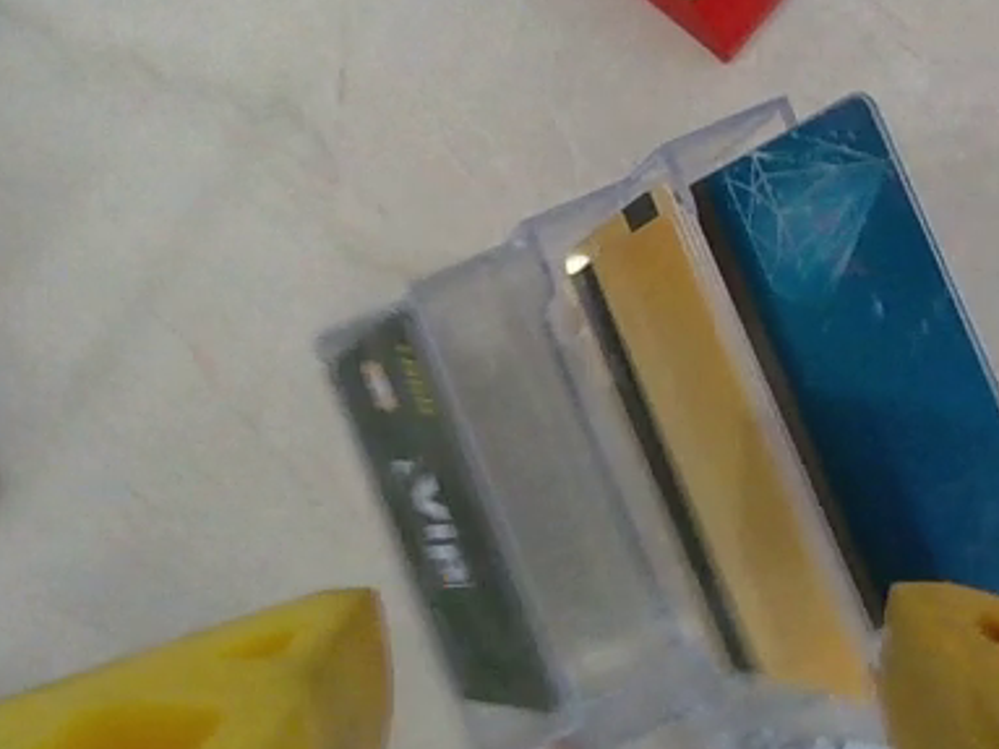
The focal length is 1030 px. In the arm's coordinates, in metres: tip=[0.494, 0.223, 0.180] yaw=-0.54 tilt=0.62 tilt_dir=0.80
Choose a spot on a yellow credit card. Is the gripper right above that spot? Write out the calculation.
Yellow credit card: pixel (723, 413)
Spot straight below the gripper: (540, 520)
Offset right in the image: about 0.028 m
Offset up in the image: about 0.021 m
Image right, in the arm's axes = (cos(yaw), sin(yaw)) = (cos(-0.54), sin(-0.54)) = (0.858, -0.514)
Image up, in the arm's axes = (-sin(yaw), cos(yaw)) = (0.514, 0.858)
Move = offset right * image right + offset up * image up = 0.028 * (0.858, -0.514) + 0.021 * (0.514, 0.858) = (0.035, 0.004) m
Target = tip + move = (0.494, 0.223) + (0.035, 0.004) = (0.529, 0.227) m
Length of the move = sqrt(0.035^2 + 0.004^2) = 0.035 m
Lined up (within 0.02 m)? 0.035 >= 0.02, so no
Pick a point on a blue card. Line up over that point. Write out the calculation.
Blue card: pixel (880, 348)
Spot straight below the gripper: (540, 520)
Offset right in the image: about 0.050 m
Offset up in the image: about 0.031 m
Image right, in the arm's axes = (cos(yaw), sin(yaw)) = (cos(-0.54), sin(-0.54)) = (0.858, -0.514)
Image up, in the arm's axes = (-sin(yaw), cos(yaw)) = (0.514, 0.858)
Move = offset right * image right + offset up * image up = 0.050 * (0.858, -0.514) + 0.031 * (0.514, 0.858) = (0.059, 0.001) m
Target = tip + move = (0.494, 0.223) + (0.059, 0.001) = (0.553, 0.224) m
Length of the move = sqrt(0.059^2 + 0.001^2) = 0.059 m
Lined up to begin with (within 0.02 m)? 0.059 >= 0.02, so no
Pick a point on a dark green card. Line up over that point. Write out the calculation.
Dark green card: pixel (418, 504)
Spot straight below the gripper: (540, 520)
Offset right in the image: about -0.025 m
Offset up in the image: about 0.000 m
Image right, in the arm's axes = (cos(yaw), sin(yaw)) = (cos(-0.54), sin(-0.54)) = (0.858, -0.514)
Image up, in the arm's axes = (-sin(yaw), cos(yaw)) = (0.514, 0.858)
Move = offset right * image right + offset up * image up = -0.025 * (0.858, -0.514) + 0.000 * (0.514, 0.858) = (-0.021, 0.013) m
Target = tip + move = (0.494, 0.223) + (-0.021, 0.013) = (0.473, 0.236) m
Length of the move = sqrt((-0.021)^2 + 0.013^2) = 0.025 m
Lined up to begin with (within 0.02 m)? 0.025 >= 0.02, so no
